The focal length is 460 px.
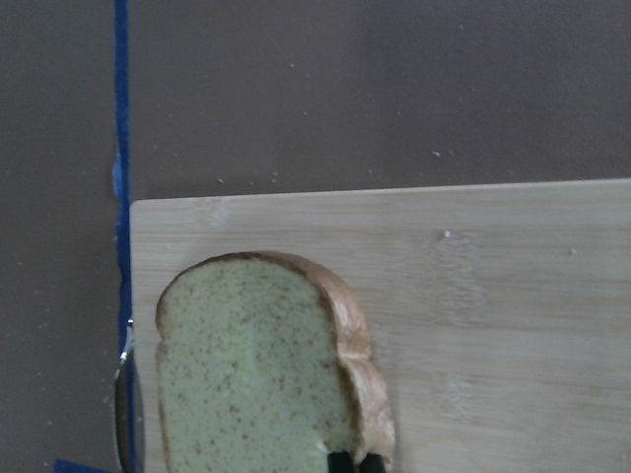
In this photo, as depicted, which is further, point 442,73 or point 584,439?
point 442,73

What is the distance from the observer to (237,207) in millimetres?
221

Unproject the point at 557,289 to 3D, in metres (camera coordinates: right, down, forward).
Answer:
(0.091, 0.021, 0.173)

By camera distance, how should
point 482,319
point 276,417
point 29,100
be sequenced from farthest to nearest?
point 29,100 > point 482,319 > point 276,417

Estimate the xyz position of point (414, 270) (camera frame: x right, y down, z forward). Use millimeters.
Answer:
(41, 15, 191)

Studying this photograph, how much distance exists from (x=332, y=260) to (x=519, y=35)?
122 mm

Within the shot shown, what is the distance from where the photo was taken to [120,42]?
0.861 feet

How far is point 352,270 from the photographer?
0.201 metres

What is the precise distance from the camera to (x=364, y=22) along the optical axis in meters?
0.211

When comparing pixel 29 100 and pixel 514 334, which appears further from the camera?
pixel 29 100

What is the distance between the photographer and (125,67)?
0.858 feet

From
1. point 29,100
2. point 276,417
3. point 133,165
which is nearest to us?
point 276,417

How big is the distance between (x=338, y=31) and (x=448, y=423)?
182 millimetres

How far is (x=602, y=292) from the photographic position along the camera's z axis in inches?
6.61

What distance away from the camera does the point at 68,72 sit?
0.909ft

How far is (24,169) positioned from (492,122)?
0.281 m

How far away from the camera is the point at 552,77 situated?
7.27 inches

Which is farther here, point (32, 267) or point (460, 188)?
point (32, 267)

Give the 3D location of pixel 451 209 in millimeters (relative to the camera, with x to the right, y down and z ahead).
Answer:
(55, -10, 185)

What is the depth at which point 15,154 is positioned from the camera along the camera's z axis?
29.5 centimetres

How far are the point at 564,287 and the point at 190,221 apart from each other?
170 millimetres

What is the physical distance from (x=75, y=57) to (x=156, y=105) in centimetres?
6.9

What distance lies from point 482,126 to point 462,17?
4.8cm
